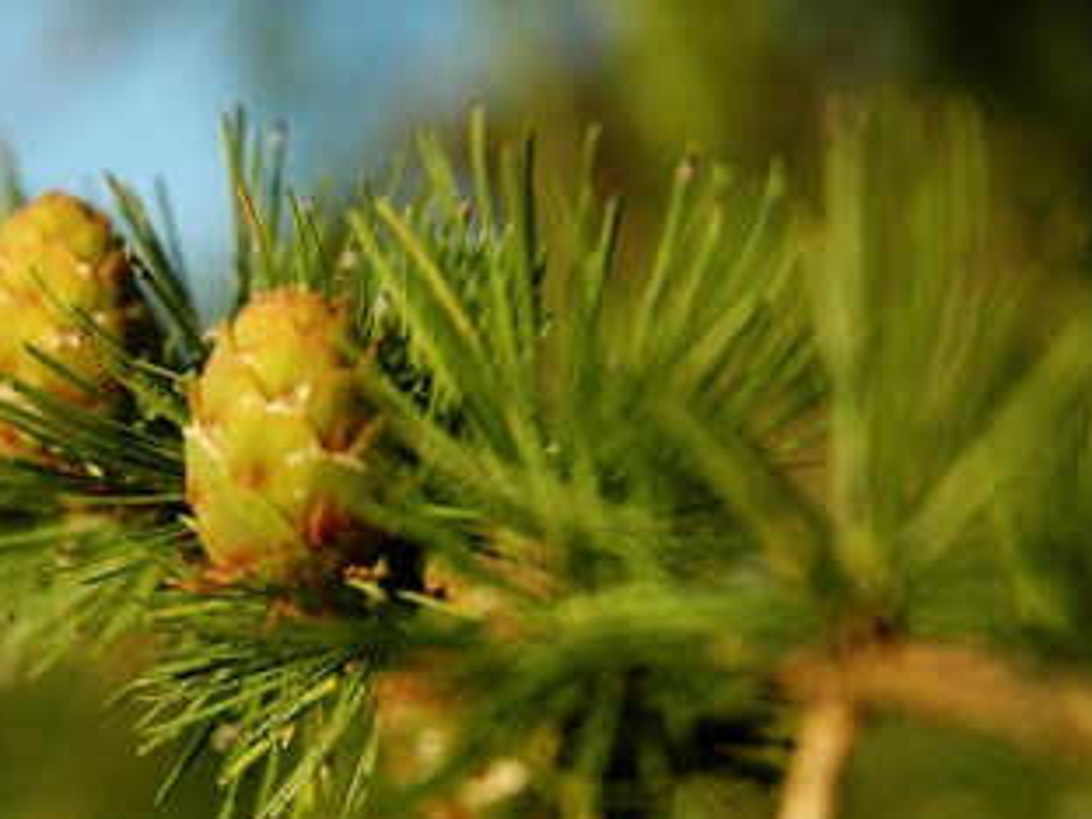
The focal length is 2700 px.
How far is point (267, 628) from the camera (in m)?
0.257
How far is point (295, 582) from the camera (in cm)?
25.7
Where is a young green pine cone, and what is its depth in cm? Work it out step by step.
Location: (281, 446)
Edges: (278, 582), (285, 288)
Size in the image = √((285 − 278)² + (582 − 288)²) = 294 px
Physical size ≈ 2.7 cm
Depth = focal length × physical size ÷ size in the image = 2700 × 2.7 ÷ 294 = 24.8 cm
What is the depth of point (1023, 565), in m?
0.242
